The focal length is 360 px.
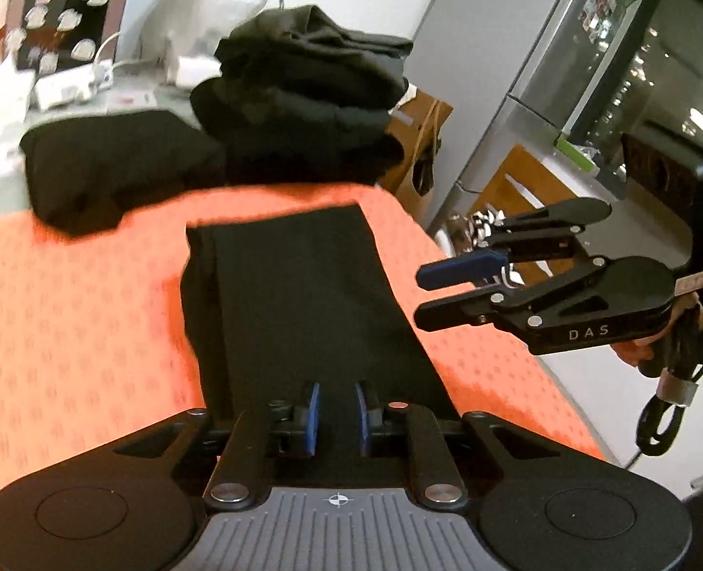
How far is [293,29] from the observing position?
31.1 centimetres

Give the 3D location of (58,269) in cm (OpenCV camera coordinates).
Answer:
(-25.0, -1.7, 23.6)

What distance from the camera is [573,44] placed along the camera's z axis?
86.8 cm

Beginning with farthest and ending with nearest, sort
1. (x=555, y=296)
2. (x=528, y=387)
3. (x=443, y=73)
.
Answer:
(x=443, y=73) → (x=528, y=387) → (x=555, y=296)

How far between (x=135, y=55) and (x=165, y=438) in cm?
99.1

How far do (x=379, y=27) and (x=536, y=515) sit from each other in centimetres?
141.7

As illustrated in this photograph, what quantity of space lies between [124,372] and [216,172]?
252 millimetres

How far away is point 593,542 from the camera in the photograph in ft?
0.12

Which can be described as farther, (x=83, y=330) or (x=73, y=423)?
(x=83, y=330)

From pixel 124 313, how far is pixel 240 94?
1.040 ft

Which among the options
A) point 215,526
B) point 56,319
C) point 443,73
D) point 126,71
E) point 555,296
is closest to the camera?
point 215,526

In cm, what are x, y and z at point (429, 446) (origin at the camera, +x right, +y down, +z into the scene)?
(1.8, 3.7, 7.7)

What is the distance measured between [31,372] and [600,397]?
75.56 inches

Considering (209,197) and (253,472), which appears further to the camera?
(209,197)

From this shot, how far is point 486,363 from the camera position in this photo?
36.5 cm

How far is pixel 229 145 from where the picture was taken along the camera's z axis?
0.39m

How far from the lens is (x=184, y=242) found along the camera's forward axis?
31.9cm

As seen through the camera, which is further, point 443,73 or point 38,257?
point 443,73

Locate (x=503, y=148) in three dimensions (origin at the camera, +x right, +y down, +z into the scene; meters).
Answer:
(0.537, -0.483, 1.132)

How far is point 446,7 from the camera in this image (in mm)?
1027

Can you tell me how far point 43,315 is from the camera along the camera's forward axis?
203 mm

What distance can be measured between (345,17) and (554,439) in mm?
1270

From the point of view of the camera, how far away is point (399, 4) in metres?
1.02
